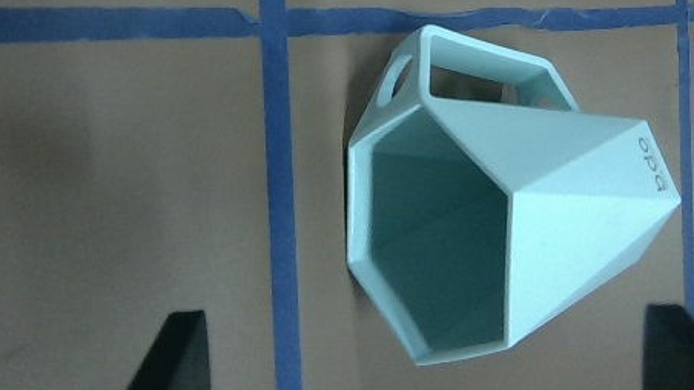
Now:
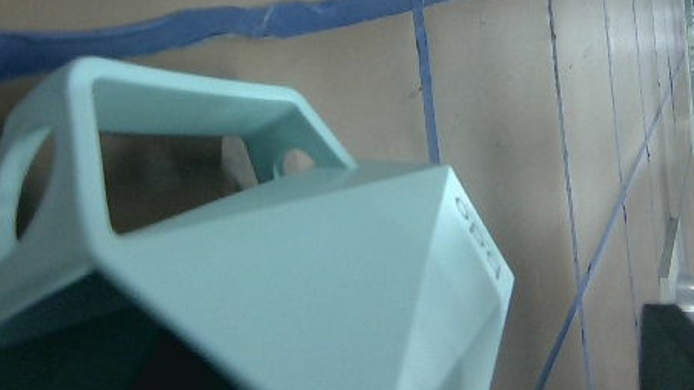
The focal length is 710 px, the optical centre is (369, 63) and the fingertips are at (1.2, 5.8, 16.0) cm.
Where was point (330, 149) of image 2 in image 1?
[564, 98]
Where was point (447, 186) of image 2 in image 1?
[634, 128]
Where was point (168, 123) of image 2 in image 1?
[468, 66]
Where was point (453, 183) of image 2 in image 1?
[643, 129]
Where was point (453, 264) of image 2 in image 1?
[620, 160]
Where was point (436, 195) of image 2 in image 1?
[622, 128]
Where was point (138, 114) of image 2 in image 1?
[452, 57]
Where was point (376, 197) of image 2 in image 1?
[581, 119]
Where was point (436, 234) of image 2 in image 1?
[612, 142]
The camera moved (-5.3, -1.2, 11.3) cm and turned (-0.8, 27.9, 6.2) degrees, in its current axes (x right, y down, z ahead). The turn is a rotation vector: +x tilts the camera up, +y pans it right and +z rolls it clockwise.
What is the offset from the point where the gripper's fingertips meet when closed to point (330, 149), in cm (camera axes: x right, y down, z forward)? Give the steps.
In image 1: (564, 98)
Lens distortion: small
With the camera's turn undone = (564, 98) rotated by (0.8, -27.9, -6.2) degrees = (214, 85)
Parallax in x = 214 - 330 = -116 px
Pixels from centre = 214 - 369 = -155 px
Depth = (focal length · move right - pixels from centre · move ahead) / parallax = (710 · (-5.3) - (-155) · 11.3) / (-116) = (-3763 - (-1751.5)) / (-116) = -2011.5 / (-116) = 17.3 cm
Right of the camera = (x - centre x) · depth / focal length = (330 - 369) · 17.3 / 710 = -1.0 cm
Down from the camera = (y - centre y) · depth / focal length = (149 - 63) · 17.3 / 710 = 2.1 cm
From the fingertips = (right, down, depth) - fingertips = (-1.0, 2.1, 17.3) - (1.2, 5.8, 16.0) = (-2.2, -3.7, 1.3) cm
Between the fingers? no
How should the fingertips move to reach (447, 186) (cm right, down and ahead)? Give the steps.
In image 1: (634, 128)
Lens distortion: small
With the camera's turn undone = (634, 128) rotated by (0.8, -27.9, -6.2) degrees = (282, 105)
Parallax in x = 282 - 447 = -165 px
Pixels from centre = 282 - 369 = -87 px
Depth = (focal length · move right - pixels from centre · move ahead) / parallax = (710 · (-5.3) - (-87) · 11.3) / (-165) = (-3763 - (-983.1)) / (-165) = -2779.9 / (-165) = 16.8 cm
Right of the camera = (x - centre x) · depth / focal length = (447 - 369) · 16.8 / 710 = 1.8 cm
Down from the camera = (y - centre y) · depth / focal length = (186 - 63) · 16.8 / 710 = 2.9 cm
From the fingertips = (right, down, depth) - fingertips = (1.8, 2.9, 16.8) - (1.2, 5.8, 16.0) = (0.6, -2.9, 0.8) cm
Between the fingers? no
